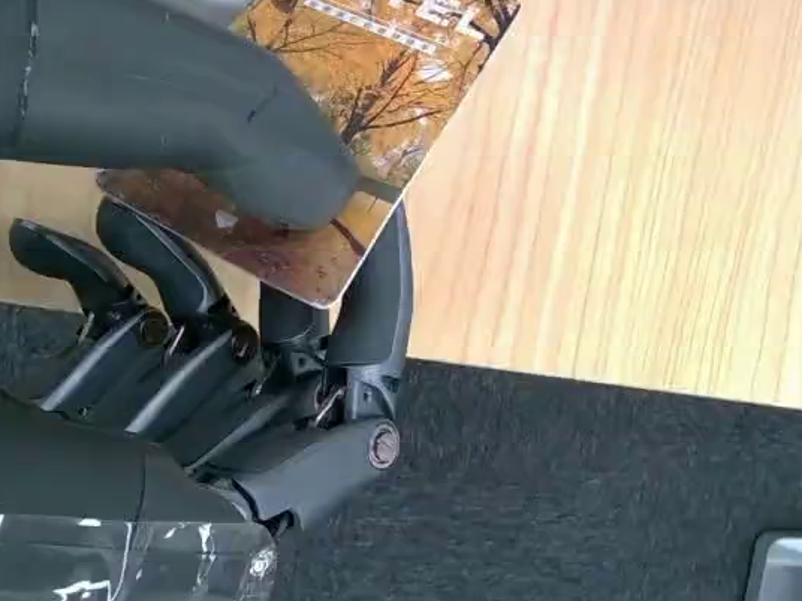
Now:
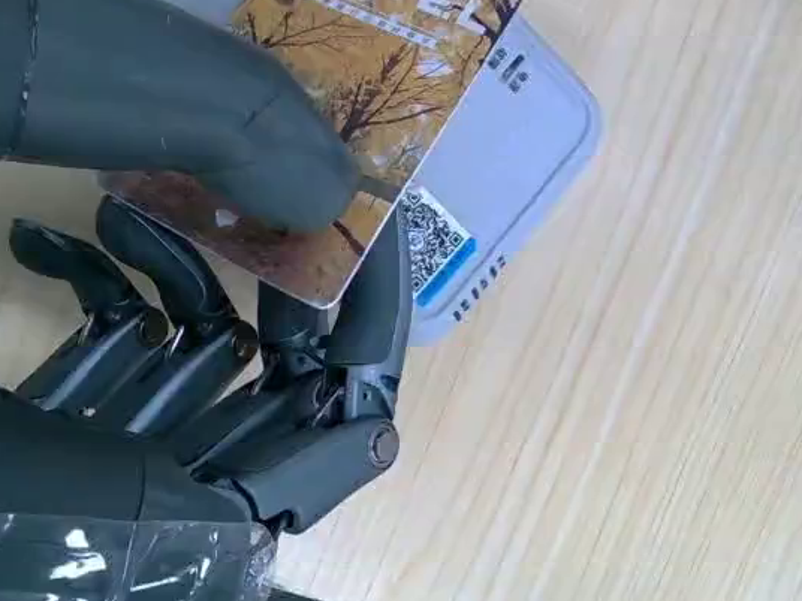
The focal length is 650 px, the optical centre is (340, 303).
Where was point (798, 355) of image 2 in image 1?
[751, 49]
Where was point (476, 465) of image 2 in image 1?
[459, 208]
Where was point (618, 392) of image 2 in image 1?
[583, 114]
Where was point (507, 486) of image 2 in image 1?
[494, 225]
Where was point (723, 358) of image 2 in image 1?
[679, 63]
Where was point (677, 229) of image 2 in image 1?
out of view
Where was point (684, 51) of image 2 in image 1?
out of view
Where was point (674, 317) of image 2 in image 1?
[623, 29]
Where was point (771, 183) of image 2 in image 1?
out of view
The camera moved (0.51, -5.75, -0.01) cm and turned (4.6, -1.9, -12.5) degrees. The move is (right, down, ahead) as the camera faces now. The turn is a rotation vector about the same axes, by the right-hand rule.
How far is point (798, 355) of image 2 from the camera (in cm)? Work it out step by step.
In image 1: (751, 49)
Lens distortion: small
Without the rotation = (751, 49) rotated by (-4.6, 1.9, 12.5) degrees = (812, 198)
Shift in y = 198 − 355 = -157 px
Pixels from centre = 198 − 303 = -105 px
Depth = (focal length × move down − pixels from centre × move ahead) / shift = (650 × (-5.75) − (-105) × (-0.01)) / (-157) = (-3737.5 − 1.05) / (-157) = -3738.55 / (-157) = 23.8 cm
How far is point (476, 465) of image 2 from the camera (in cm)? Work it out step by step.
In image 1: (459, 208)
Lens distortion: small
Without the rotation = (459, 208) rotated by (-4.6, 1.9, 12.5) degrees = (493, 290)
Shift in y = 290 − 465 = -175 px
Pixels from centre = 290 − 303 = -13 px
Depth = (focal length × move down − pixels from centre × move ahead) / shift = (650 × (-5.75) − (-13) × (-0.01)) / (-175) = (-3737.5 − 0.13) / (-175) = -3737.63 / (-175) = 21.4 cm
